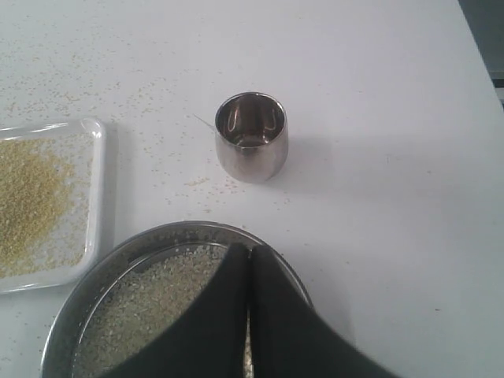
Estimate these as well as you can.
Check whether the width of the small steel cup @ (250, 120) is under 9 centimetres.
yes
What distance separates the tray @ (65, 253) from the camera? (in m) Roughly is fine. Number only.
0.39
